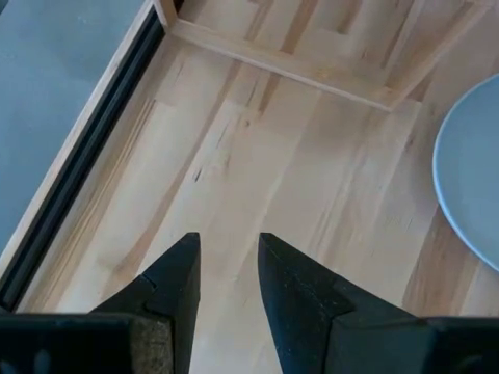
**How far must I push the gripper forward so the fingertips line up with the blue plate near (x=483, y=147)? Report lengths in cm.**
19.9cm.

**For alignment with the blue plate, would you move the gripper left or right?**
Right.

